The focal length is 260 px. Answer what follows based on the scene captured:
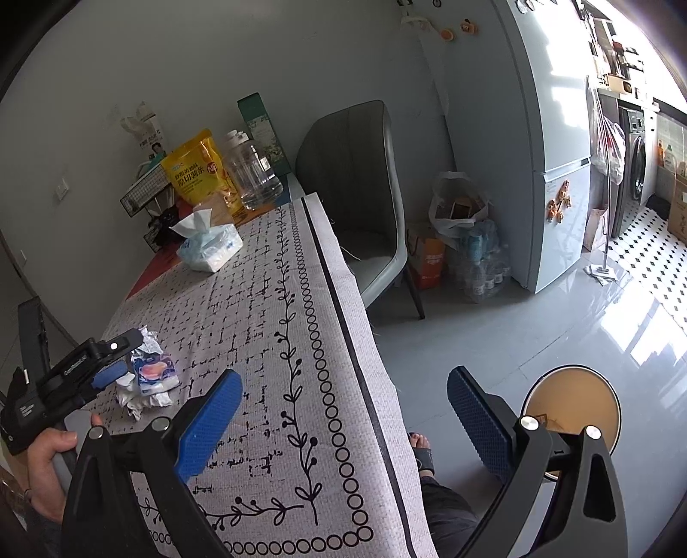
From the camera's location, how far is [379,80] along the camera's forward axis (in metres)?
0.81

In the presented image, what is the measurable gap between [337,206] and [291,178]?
0.725ft

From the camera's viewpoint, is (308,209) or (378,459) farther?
(308,209)

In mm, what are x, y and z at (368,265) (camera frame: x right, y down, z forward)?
(76, -90, 803)

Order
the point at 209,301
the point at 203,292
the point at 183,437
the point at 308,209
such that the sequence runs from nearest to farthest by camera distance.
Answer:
the point at 183,437
the point at 209,301
the point at 203,292
the point at 308,209

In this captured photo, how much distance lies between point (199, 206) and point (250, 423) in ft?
1.84

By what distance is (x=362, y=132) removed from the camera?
27.71 inches

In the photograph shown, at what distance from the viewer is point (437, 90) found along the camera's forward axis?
2.754 ft

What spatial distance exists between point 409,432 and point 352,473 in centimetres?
76.2

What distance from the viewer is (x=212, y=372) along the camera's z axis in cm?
25.4

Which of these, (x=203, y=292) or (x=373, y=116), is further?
(x=373, y=116)

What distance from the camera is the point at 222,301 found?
35.6 centimetres

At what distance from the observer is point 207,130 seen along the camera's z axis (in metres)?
0.55

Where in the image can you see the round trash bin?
(571,408)

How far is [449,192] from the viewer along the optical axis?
1.06m

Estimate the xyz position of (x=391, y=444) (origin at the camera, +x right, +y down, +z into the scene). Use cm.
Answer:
(3.3, 10.5, 16.1)

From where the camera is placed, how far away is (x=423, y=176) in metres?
1.10

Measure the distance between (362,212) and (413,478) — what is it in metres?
0.87
